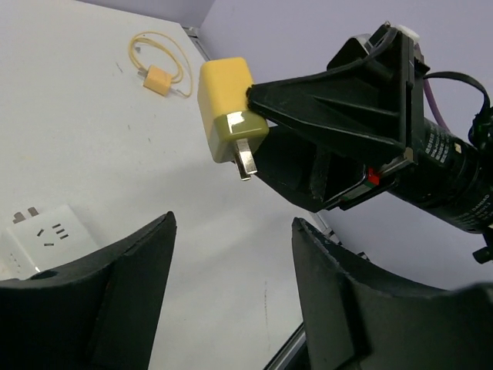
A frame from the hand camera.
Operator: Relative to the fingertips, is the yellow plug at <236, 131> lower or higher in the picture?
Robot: higher
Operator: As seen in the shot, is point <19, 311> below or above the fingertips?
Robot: below
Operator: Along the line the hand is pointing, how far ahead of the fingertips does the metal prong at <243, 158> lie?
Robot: 3.0 cm
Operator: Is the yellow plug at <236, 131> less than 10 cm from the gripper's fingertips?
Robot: yes
